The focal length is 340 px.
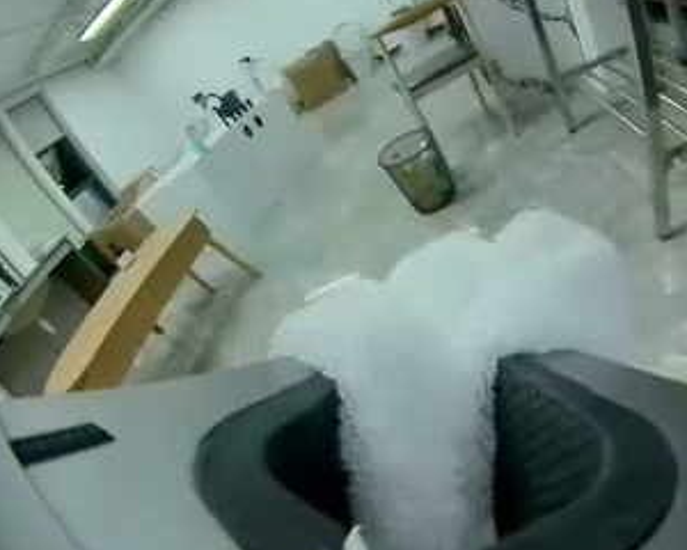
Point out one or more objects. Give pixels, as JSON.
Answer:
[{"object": "towel", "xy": [447, 317]}]

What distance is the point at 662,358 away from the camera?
430mm

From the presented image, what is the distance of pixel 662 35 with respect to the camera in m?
0.639

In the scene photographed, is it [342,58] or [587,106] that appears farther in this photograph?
[342,58]

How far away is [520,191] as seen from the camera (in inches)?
41.41

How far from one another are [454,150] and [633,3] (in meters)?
1.238

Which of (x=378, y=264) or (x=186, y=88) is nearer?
(x=378, y=264)

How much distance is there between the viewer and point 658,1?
59.9 cm

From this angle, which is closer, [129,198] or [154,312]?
[154,312]

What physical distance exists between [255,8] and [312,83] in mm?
1493

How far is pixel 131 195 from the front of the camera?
4.002 m

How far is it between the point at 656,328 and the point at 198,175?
2.353 metres

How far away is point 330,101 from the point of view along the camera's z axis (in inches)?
159.29

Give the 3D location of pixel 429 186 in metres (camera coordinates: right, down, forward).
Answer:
(0.315, -0.322, 1.234)

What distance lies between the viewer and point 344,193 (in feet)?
6.328

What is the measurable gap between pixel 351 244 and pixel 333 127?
79.98 inches

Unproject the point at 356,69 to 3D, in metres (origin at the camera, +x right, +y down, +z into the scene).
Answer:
(0.060, -2.713, 4.126)

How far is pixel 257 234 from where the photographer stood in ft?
7.502
